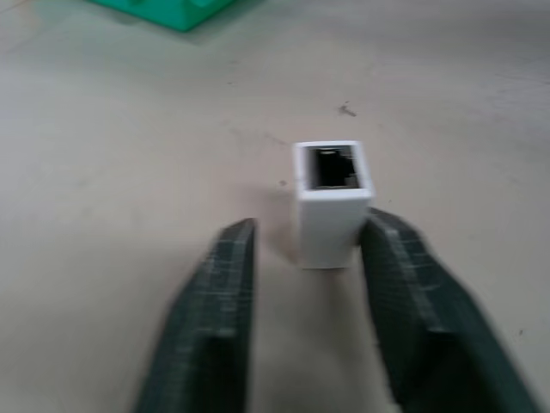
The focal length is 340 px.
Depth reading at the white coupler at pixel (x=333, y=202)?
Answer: 3.2 inches.
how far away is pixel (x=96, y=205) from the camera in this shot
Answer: 4.4 inches.
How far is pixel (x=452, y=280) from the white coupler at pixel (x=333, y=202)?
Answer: 1.2 inches.
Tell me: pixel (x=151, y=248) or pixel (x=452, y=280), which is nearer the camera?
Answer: Pixel (x=452, y=280).
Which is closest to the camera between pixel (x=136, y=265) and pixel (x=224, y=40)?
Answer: Pixel (x=136, y=265).
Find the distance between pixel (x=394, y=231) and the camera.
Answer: 3.3 inches.
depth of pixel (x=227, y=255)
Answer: 3.3 inches.
